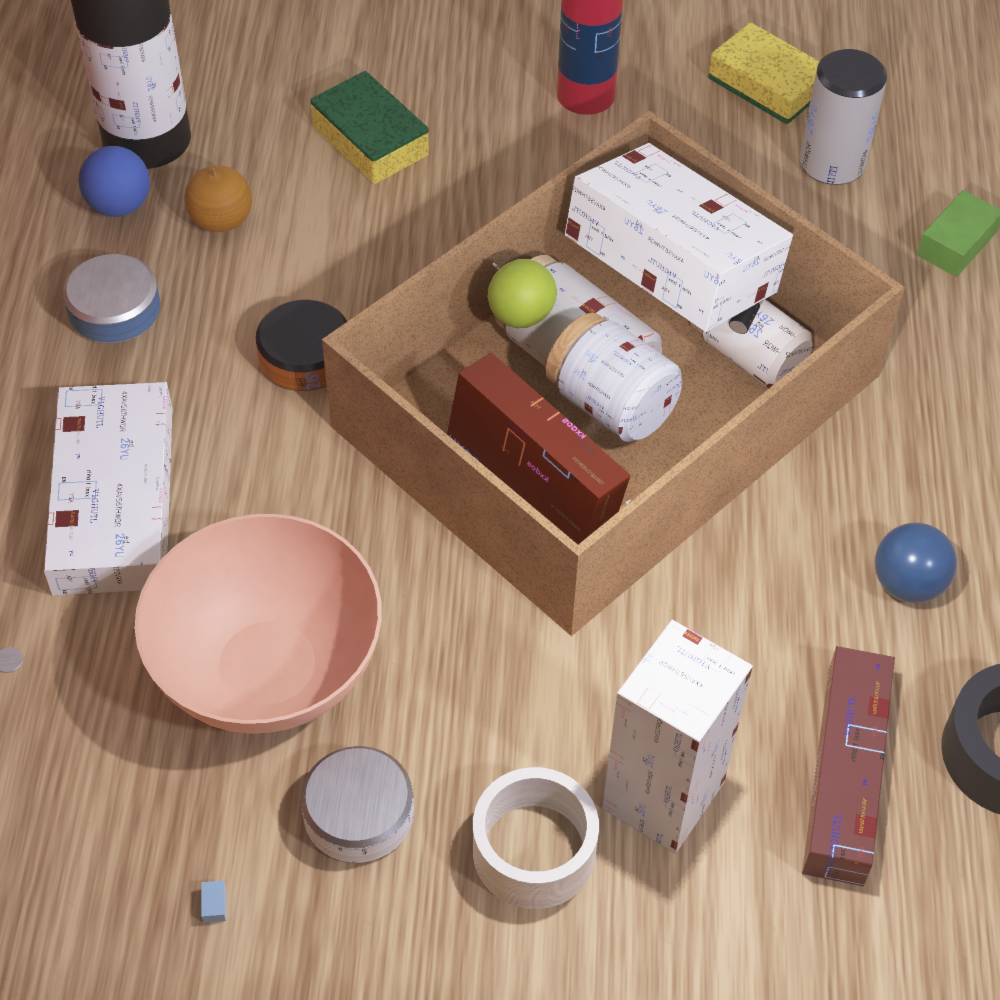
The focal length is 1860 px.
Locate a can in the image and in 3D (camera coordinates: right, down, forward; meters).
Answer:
(296, 343), at (-0.182, -0.140, 1.662)

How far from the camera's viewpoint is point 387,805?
1.402m

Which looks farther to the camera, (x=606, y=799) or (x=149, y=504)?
(x=149, y=504)

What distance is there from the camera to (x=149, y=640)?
1459 millimetres

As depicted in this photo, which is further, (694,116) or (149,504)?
(694,116)

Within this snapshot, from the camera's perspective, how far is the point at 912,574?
1505 millimetres

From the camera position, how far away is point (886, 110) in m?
1.895

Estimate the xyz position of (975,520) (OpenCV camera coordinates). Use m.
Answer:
(0.410, 0.018, 1.602)

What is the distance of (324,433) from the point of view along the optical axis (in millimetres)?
1648

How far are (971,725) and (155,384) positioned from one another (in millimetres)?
745

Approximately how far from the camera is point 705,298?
5.166 feet

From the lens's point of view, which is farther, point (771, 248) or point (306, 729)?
point (771, 248)

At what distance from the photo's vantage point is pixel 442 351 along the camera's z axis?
169.9 centimetres

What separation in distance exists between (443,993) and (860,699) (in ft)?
1.294

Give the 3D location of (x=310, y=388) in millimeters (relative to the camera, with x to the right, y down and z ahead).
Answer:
(-170, -100, 1669)

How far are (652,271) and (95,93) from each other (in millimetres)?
576

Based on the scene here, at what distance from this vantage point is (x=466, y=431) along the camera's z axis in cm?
157.8

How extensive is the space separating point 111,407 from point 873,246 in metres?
0.735
